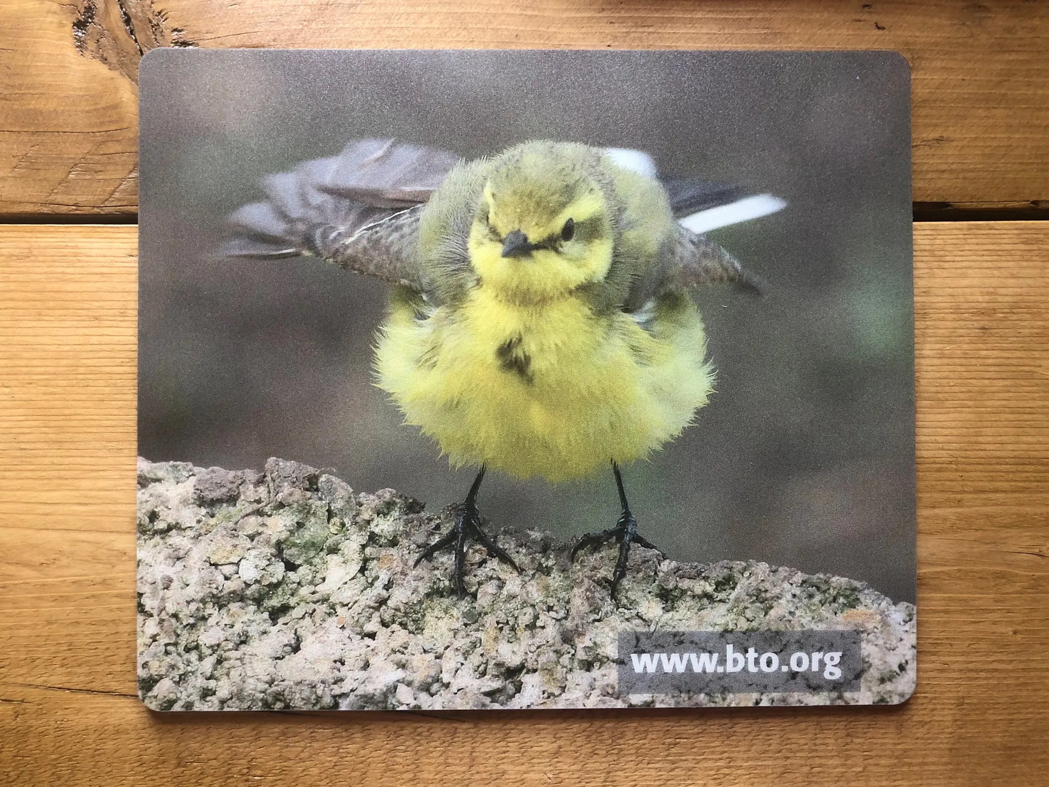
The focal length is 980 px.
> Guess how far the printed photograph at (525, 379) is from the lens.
around 11.4 inches
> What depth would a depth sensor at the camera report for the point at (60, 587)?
around 11.8 inches
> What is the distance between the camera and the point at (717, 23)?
around 11.9 inches
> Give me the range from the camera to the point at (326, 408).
around 11.8 inches
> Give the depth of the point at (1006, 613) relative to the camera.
around 12.1 inches
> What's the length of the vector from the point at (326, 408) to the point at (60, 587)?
around 3.8 inches
